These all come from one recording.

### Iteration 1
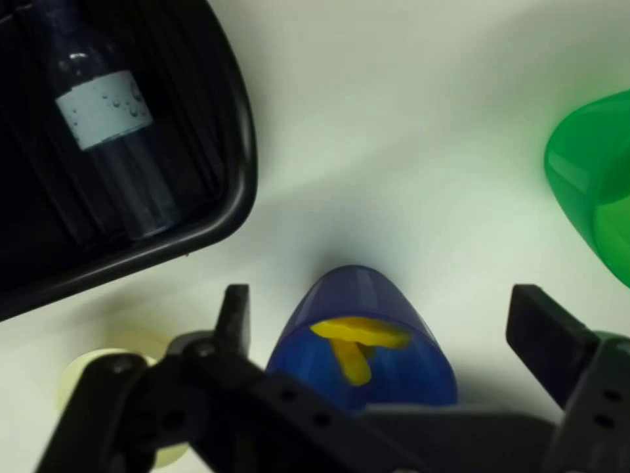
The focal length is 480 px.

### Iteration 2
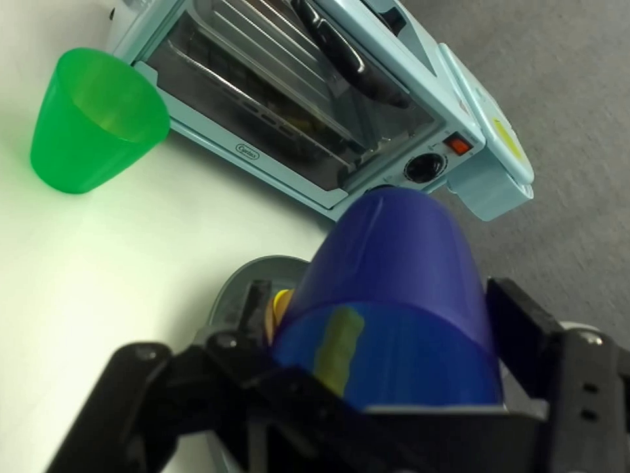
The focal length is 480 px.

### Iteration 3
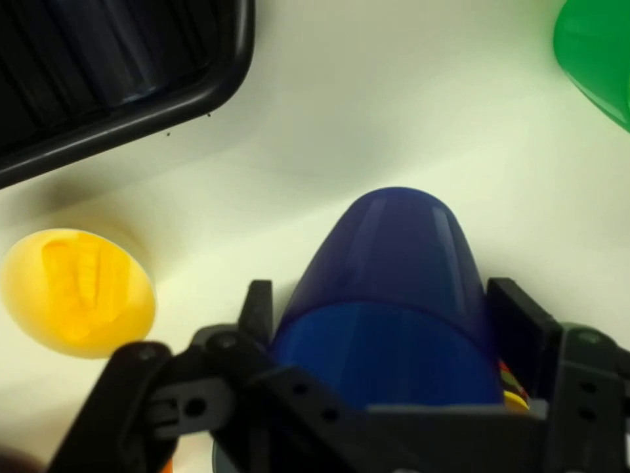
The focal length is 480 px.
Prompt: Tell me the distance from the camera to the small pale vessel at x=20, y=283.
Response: 10.2 in.

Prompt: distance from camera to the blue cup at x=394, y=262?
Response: 5.7 in.

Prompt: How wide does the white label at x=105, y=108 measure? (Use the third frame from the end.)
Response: 1.4 in.

